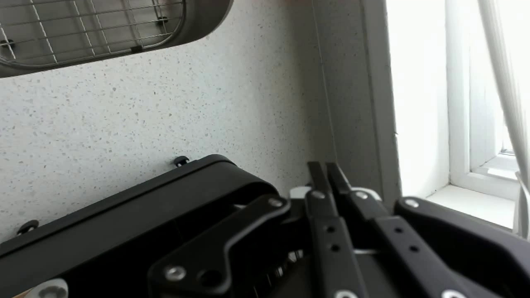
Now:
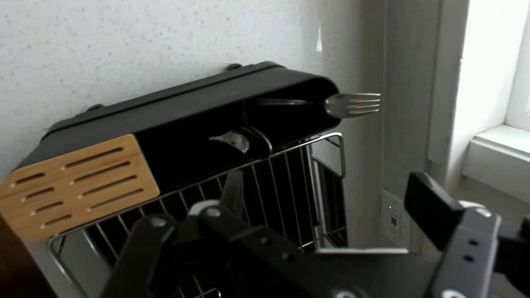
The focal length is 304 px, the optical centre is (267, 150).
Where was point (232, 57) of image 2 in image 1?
[178, 150]
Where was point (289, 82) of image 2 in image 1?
[225, 192]
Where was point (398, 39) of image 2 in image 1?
[340, 112]
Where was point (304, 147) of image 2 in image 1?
hidden
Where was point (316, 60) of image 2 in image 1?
[266, 140]
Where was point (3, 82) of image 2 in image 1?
out of view
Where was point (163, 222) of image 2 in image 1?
on the gripper
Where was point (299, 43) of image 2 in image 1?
[245, 127]
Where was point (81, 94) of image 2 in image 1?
[13, 212]
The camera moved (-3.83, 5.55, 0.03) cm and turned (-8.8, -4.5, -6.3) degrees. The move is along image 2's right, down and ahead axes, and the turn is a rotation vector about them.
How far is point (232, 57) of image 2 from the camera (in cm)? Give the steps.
In image 1: (178, 150)
Lens distortion: small
With the camera's turn undone = (178, 150) rotated by (8.8, 4.5, 6.3) degrees = (205, 95)
Disparity in y = 95 − 57 = 38 px
Pixels from centre = 95 − 150 = -55 px
Depth = (focal length × move down − pixels from centre × move ahead) / disparity = (304 × 5.55 − (-55) × 0.03) / 38 = (1687.2 − (-1.65)) / 38 = 1688.85 / 38 = 44.4 cm
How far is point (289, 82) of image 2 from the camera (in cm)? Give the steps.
In image 1: (225, 192)
Lens distortion: small
With the camera's turn undone = (225, 192) rotated by (8.8, 4.5, 6.3) degrees = (248, 141)
Disparity in y = 141 − 82 = 59 px
Pixels from centre = 141 − 150 = -9 px
Depth = (focal length × move down − pixels from centre × move ahead) / disparity = (304 × 5.55 − (-9) × 0.03) / 59 = (1687.2 − (-0.27)) / 59 = 1687.47 / 59 = 28.6 cm
